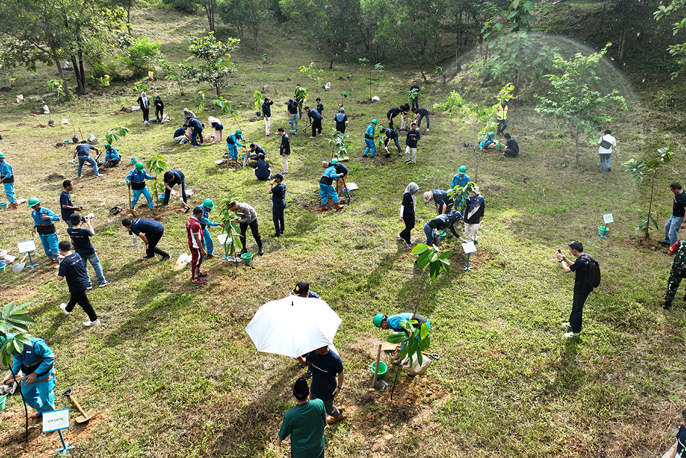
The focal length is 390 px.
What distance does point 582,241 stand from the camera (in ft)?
35.4

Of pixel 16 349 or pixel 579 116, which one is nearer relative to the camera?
pixel 16 349

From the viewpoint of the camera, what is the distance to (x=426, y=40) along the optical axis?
31967 millimetres

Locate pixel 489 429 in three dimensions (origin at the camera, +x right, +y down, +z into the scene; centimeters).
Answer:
(221, 302, 581)

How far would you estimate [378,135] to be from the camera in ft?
55.5

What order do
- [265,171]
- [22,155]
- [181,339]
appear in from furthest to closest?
[22,155], [265,171], [181,339]

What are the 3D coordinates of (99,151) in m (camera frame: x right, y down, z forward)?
(-10.80, -3.44, 17.27)

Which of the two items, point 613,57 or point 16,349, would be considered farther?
point 613,57

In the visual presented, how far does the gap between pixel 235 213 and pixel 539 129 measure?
686 inches

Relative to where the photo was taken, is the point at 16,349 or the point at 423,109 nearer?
the point at 16,349

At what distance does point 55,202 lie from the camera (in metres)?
13.6

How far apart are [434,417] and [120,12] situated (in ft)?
110

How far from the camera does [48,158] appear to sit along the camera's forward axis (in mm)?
17508

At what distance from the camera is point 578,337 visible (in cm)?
742

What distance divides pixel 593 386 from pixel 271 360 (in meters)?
5.63

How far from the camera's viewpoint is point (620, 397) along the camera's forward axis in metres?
6.21

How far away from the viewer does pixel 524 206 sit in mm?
13027

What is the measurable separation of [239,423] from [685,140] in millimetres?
20507

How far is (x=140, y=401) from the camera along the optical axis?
651 centimetres

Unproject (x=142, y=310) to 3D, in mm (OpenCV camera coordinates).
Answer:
(-4436, 1794, 8661)

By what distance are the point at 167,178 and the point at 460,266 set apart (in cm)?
947

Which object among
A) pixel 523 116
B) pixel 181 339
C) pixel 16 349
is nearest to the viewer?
pixel 16 349

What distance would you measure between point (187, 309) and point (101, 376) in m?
2.04
